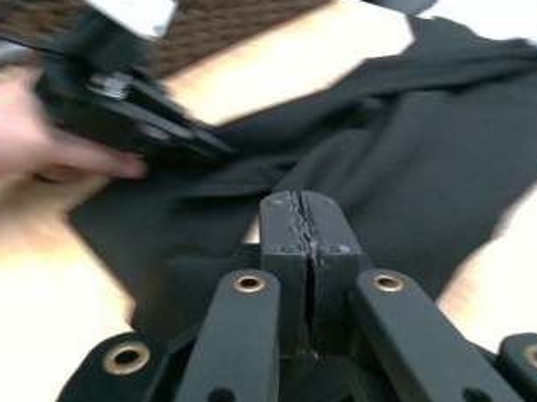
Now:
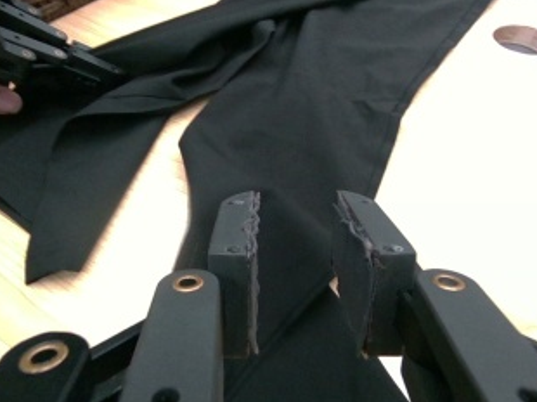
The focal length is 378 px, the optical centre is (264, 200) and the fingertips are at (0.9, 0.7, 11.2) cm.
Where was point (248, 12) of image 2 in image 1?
[356, 96]
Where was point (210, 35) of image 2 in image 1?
[316, 119]
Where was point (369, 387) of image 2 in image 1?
out of view
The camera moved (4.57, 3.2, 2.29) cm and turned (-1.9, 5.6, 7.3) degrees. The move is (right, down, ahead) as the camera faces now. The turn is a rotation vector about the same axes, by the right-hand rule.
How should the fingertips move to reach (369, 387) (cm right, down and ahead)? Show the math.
In image 1: out of view, so can't triangulate
Depth by eye ≈ 15.9 cm
Right of the camera = (x - centre x) × depth / focal length = (369 - 264) × 15.9 / 378 = 4.4 cm
Down from the camera = (y - centre y) × depth / focal length = (387 - 200) × 15.9 / 378 = 7.9 cm
Offset = (right, down, depth) - fingertips = (4.4, 7.9, 15.9) - (0.9, 0.7, 11.2) = (3.5, 7.2, 4.7) cm
Between the fingers? no
